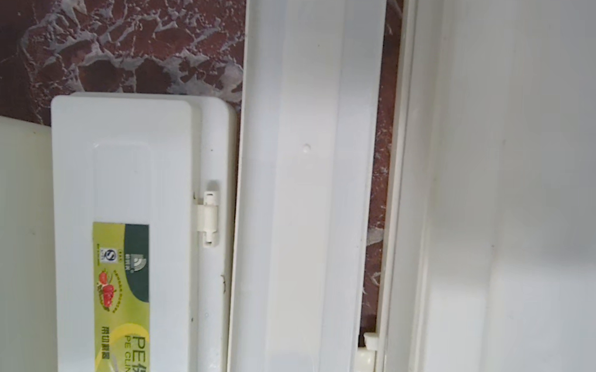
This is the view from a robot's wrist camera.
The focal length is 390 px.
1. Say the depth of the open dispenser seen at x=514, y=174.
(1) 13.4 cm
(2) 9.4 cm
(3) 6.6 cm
1
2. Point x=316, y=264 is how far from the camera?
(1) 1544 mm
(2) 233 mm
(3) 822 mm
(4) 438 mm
2
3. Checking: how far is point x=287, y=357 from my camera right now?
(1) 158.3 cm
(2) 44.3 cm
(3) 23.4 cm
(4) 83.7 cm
3
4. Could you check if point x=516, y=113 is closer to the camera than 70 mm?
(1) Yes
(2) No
2
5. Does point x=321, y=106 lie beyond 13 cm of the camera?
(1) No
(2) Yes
2
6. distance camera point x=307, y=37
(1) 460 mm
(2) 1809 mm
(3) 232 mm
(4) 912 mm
3
